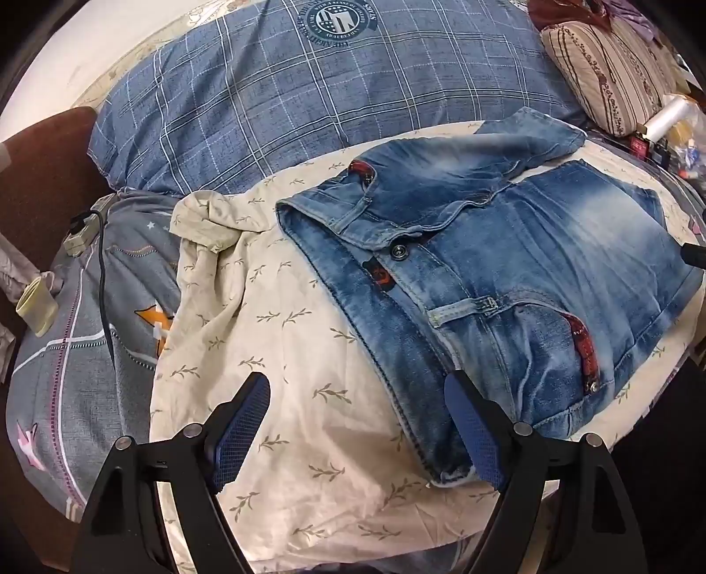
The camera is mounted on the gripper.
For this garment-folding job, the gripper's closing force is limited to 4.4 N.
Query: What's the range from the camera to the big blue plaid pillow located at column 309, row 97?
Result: around 383 mm
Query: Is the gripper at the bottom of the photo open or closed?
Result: Open
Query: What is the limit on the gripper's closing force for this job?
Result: 4.4 N
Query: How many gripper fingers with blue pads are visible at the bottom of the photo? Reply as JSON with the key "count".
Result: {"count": 2}
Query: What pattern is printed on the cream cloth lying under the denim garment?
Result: It has a pattern of small leafy sprigs scattered across it.
